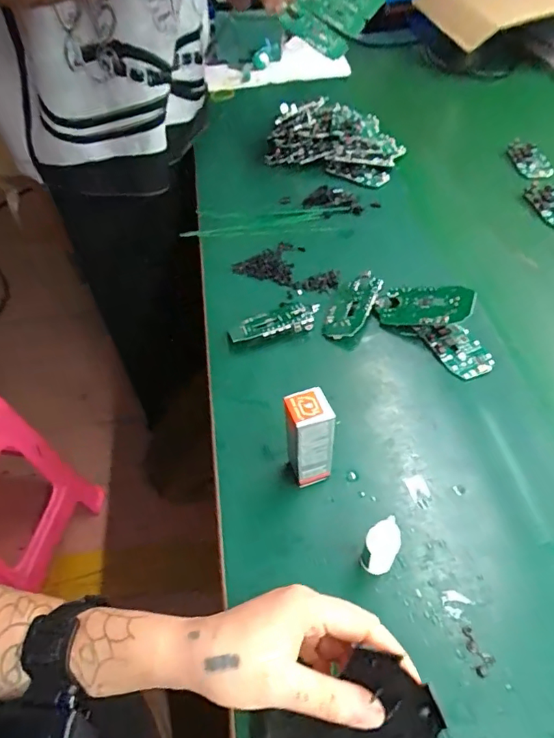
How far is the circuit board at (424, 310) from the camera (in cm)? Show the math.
Opposite edges: (373, 309), (475, 301)
Real size ≈ 10.4 cm
Size in the image = √((475 − 373)² + (309 − 301)²) = 102 px
Focal length ≈ 480 px
Distance from the camera = focal length × real size / size in the image = 480 × 10.4 / 102 = 48.9 cm
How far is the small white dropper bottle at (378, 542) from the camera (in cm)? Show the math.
Opposite edges: (389, 515), (375, 576)
Real size ≈ 4.4 cm
Size in the image = √((389 − 375)² + (576 − 515)²) = 63 px
Distance from the camera = focal length × real size / size in the image = 480 × 4.4 / 63 = 33.5 cm
